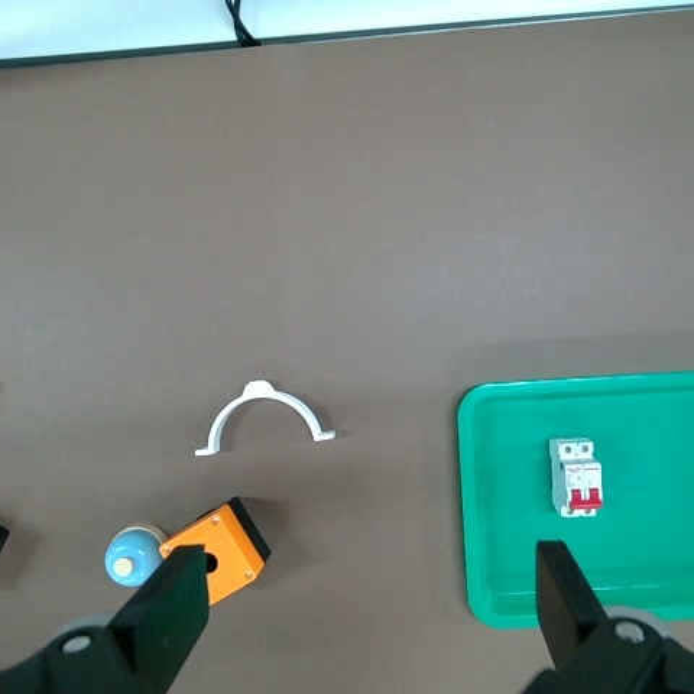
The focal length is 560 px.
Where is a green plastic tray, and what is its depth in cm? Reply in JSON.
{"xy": [683, 541], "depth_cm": 61.1}
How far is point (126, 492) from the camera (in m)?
0.621
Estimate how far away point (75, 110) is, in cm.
60.6
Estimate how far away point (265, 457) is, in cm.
61.6
